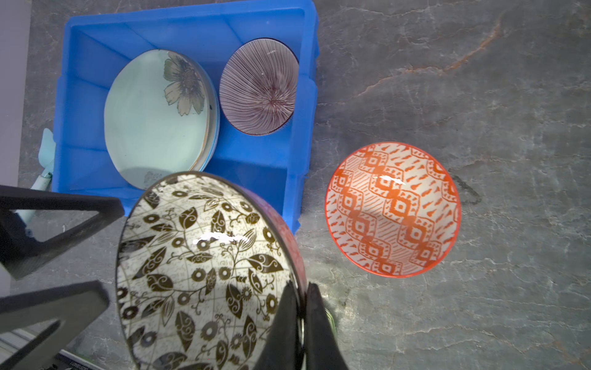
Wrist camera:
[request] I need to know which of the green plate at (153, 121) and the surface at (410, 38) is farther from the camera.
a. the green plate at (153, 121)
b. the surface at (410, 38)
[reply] a.
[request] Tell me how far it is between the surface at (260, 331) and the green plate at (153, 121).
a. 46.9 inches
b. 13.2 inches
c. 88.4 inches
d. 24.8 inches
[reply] b.
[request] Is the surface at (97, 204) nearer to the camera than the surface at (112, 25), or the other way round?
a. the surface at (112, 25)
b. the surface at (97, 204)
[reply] b.
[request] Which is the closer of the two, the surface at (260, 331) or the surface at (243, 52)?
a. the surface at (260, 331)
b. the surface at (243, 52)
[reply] a.
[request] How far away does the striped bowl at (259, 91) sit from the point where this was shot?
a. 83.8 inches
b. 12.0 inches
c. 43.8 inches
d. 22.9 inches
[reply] b.
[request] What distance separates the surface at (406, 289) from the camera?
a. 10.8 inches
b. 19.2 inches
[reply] a.
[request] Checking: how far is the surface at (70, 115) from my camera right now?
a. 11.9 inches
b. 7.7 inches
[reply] a.
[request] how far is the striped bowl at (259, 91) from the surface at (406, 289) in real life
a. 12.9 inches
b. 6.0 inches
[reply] a.
